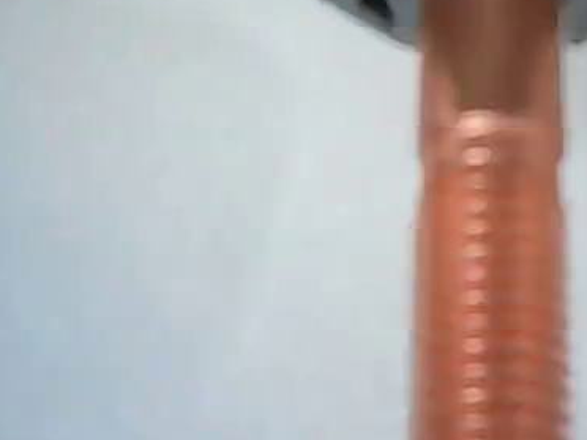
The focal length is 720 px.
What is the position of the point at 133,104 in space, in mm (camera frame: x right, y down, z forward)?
(-34, -24, 149)

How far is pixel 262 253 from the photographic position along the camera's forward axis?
0.564 feet

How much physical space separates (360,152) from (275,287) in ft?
0.134

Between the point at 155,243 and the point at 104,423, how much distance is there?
5.8 centimetres

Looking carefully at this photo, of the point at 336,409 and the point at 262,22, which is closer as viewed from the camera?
the point at 262,22

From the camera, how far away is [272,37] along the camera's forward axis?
0.145 meters

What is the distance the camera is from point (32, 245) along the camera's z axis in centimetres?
16.3

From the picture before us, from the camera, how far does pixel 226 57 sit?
146mm

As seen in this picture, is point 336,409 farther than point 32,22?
Yes

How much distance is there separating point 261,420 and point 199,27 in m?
0.110

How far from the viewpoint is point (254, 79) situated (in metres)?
0.149

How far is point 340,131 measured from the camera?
158 mm

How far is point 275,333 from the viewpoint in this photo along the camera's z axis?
0.185 m

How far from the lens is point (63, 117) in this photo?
0.490 ft

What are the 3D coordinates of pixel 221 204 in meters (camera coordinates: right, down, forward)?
(-0.016, -0.004, 0.163)

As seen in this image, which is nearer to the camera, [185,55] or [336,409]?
[185,55]

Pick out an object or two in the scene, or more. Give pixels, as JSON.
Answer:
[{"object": "copper bolt", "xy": [488, 322]}]

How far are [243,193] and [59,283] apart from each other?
0.161 feet
